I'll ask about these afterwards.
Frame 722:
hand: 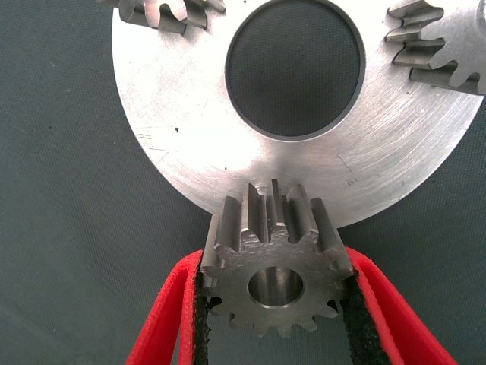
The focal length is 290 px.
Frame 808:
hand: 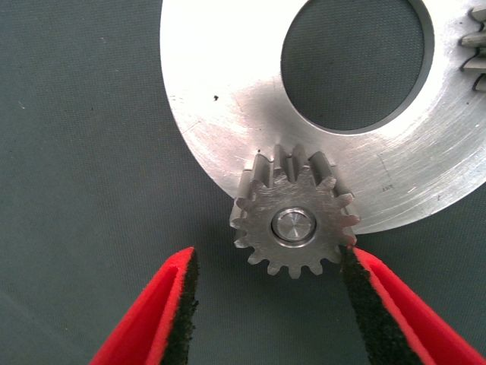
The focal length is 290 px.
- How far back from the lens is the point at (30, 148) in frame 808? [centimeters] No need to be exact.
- 13 centimeters
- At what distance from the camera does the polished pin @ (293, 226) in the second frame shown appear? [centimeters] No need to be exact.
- 9 centimeters
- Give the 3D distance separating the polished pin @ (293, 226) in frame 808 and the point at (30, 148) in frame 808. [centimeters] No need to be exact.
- 12 centimeters
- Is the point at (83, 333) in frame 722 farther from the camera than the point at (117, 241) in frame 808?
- Yes
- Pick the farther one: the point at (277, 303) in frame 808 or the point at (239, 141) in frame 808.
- The point at (277, 303) in frame 808
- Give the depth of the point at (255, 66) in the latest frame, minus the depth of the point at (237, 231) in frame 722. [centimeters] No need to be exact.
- 2 centimeters
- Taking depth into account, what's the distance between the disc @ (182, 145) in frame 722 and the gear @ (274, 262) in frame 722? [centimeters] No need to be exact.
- 7 centimeters
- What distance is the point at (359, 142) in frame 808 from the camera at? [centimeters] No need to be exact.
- 11 centimeters
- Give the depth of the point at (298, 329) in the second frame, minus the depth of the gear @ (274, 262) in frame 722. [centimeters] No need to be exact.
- 8 centimeters
